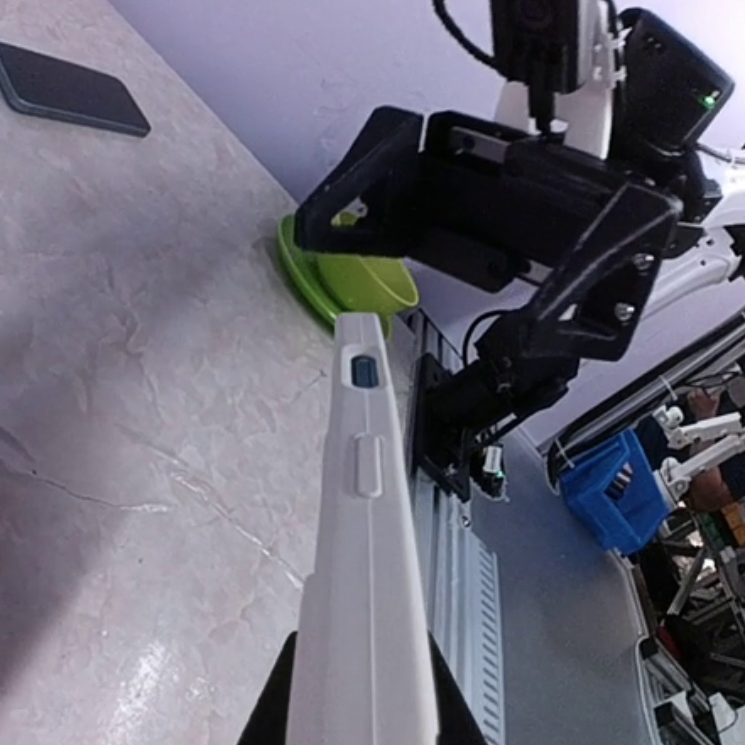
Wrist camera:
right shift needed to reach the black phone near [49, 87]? no
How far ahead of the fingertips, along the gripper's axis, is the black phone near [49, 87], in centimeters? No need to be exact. 34 cm
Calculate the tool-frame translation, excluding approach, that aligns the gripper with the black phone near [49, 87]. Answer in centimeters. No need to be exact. left: 21 cm; up: 10 cm
